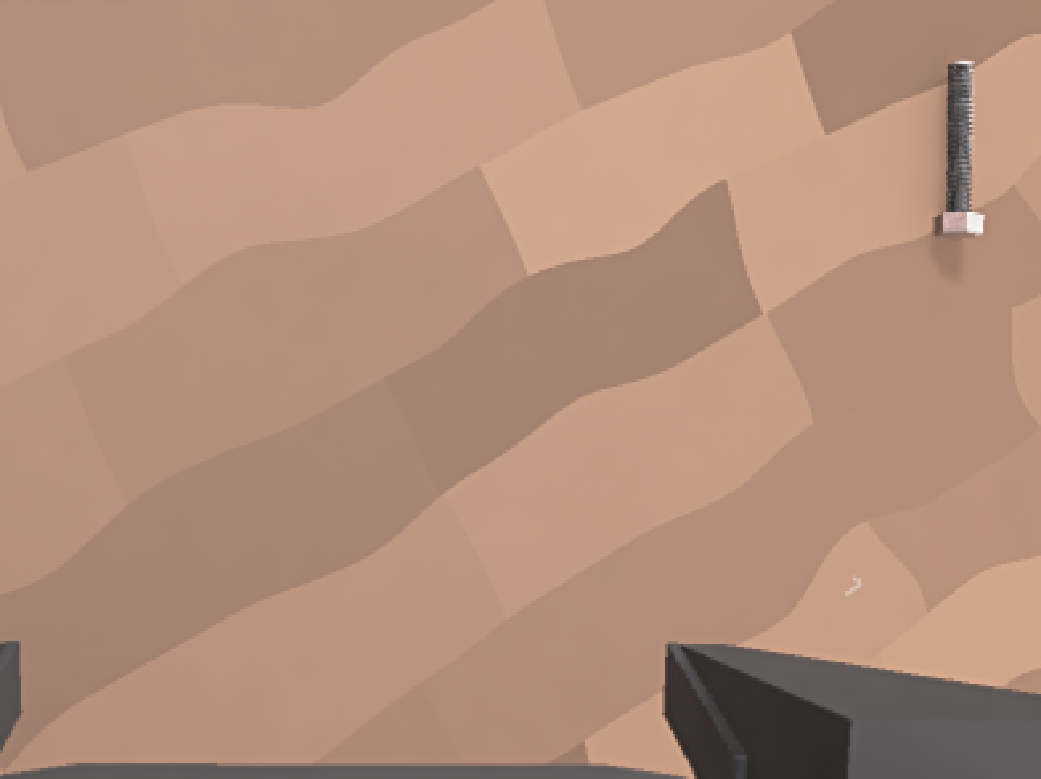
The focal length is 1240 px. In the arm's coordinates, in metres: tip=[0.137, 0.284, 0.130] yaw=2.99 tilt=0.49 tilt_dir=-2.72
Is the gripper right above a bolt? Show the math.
Bolt: pixel (960, 157)
Spot straight below the gripper: (210, 618)
Error right in the picture ≈ 0.155 m
Error up in the picture ≈ 0.082 m
Picture right, in the arm's axes = (cos(yaw), sin(yaw)) = (cos(2.99), sin(2.99)) = (-0.989, 0.151)
Picture up, in the arm's axes = (-sin(yaw), cos(yaw)) = (-0.151, -0.989)
Move = error right * picture right + error up * picture up = 0.155 * (-0.989, 0.151) + 0.082 * (-0.151, -0.989) = (-0.166, -0.058) m
Target = tip + move = (0.137, 0.284) + (-0.166, -0.058) = (-0.029, 0.226) m
Distance to move = sqrt((-0.166)^2 + (-0.058)^2) = 0.176 m
Lined up (within 0.02 m)? 0.176 >= 0.02, so no
